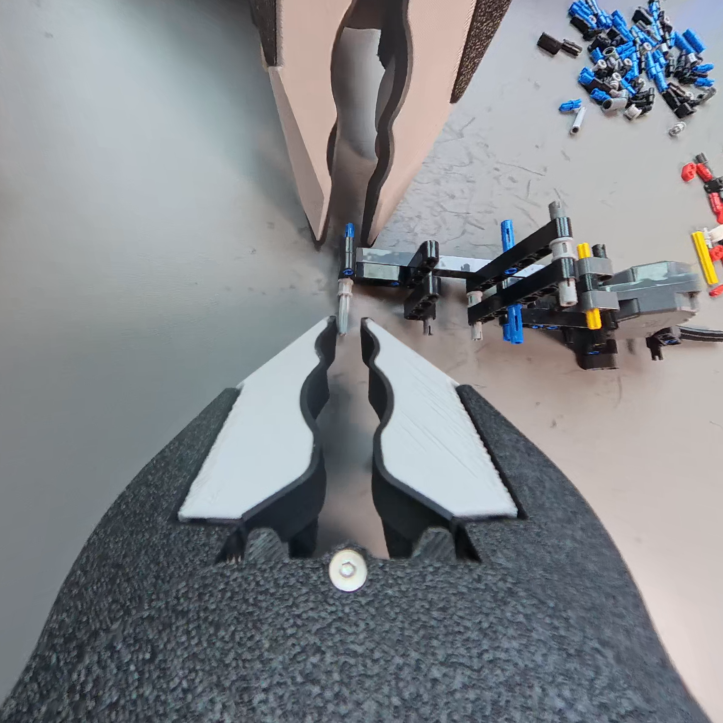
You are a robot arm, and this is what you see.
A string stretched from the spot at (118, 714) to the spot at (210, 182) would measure 17.3 cm.
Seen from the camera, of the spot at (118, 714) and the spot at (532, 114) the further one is the spot at (532, 114).
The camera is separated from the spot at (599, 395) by 19.4 cm.
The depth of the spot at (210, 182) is 15.1 cm.
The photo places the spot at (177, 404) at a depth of 13.0 cm.
